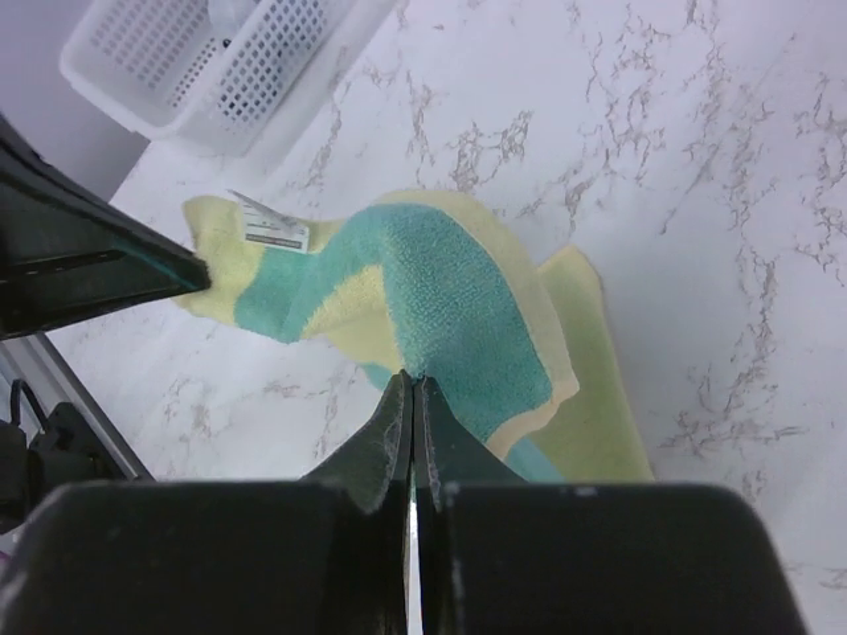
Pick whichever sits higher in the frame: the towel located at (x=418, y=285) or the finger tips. In the frame, the towel located at (x=418, y=285) appears higher than the finger tips.
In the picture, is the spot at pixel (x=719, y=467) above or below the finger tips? In the picture, the spot at pixel (x=719, y=467) is below the finger tips.
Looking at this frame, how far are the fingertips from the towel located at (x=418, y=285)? 0.033 metres, roughly.
